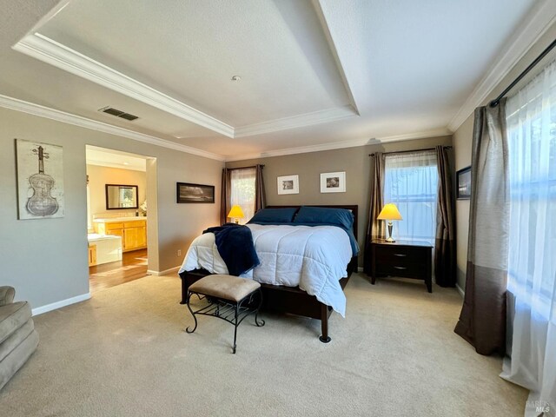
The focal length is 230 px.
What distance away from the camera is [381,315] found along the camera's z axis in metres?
2.60

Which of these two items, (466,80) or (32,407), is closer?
(32,407)

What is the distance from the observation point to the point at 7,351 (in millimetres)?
1647

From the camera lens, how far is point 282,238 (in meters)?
2.56

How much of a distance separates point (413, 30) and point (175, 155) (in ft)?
13.3

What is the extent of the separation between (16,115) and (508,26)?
4.59 metres

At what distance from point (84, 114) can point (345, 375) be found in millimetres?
3986

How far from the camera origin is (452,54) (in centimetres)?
187

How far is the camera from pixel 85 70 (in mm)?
2012

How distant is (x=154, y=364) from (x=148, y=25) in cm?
252

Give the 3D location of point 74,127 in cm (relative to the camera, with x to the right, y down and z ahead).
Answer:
(-268, -107, 303)

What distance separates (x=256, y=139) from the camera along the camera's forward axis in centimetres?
410

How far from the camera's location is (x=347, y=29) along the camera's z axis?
5.23 feet

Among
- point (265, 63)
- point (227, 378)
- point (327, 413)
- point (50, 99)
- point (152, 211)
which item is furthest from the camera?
point (152, 211)

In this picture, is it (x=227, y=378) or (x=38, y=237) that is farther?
(x=38, y=237)

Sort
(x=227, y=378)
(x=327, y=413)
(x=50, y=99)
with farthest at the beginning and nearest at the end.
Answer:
(x=50, y=99)
(x=227, y=378)
(x=327, y=413)

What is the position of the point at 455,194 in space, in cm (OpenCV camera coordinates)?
(266, -21, 345)

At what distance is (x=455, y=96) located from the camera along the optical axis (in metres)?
2.59

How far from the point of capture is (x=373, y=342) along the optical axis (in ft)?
6.86

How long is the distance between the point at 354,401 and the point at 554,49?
248 centimetres

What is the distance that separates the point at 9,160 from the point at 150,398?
116 inches

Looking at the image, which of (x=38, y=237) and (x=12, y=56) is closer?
(x=12, y=56)

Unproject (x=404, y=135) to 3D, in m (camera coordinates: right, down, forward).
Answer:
(2.13, -1.22, 3.88)
